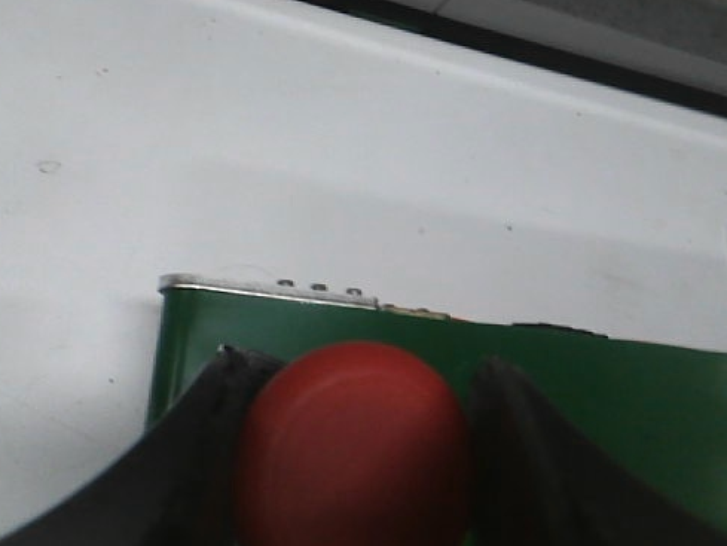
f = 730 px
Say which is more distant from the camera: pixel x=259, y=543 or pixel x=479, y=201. pixel x=479, y=201
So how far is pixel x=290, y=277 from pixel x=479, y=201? 4.6 in
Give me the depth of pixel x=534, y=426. 3.9 in
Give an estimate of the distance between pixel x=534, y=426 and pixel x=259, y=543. 1.7 in
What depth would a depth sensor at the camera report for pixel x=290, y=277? 13.6 in
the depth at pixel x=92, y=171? 12.6 in
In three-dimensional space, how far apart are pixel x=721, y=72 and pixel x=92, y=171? 14.4 in
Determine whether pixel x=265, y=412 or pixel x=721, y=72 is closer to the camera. pixel x=265, y=412
